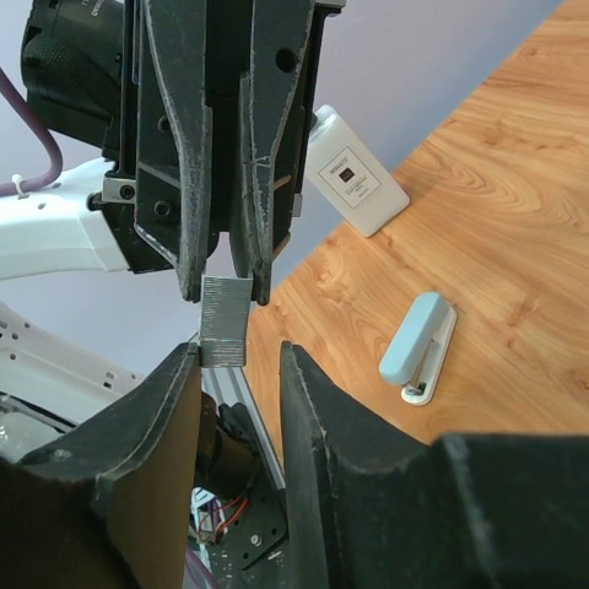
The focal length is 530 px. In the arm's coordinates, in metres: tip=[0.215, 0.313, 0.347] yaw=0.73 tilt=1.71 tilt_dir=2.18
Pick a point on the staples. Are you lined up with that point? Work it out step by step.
Staples: pixel (223, 322)
Where the gripper would land, going straight down: below the image
Error right in the image ≈ 0.013 m
Error up in the image ≈ -0.004 m
Image right, in the arm's axes = (cos(yaw), sin(yaw)) = (cos(0.73), sin(0.73)) = (0.745, 0.667)
Image up, in the arm's axes = (-sin(yaw), cos(yaw)) = (-0.667, 0.745)
Move = error right × image right + error up × image up = 0.013 × (0.745, 0.667) + (-0.004) × (-0.667, 0.745) = (0.012, 0.006) m
Target = tip + move = (0.215, 0.313) + (0.012, 0.006) = (0.227, 0.319) m
Distance to move = √(0.012² + 0.006²) = 0.013 m
Lined up (within 0.02 m)? 0.013 < 0.02, so yes
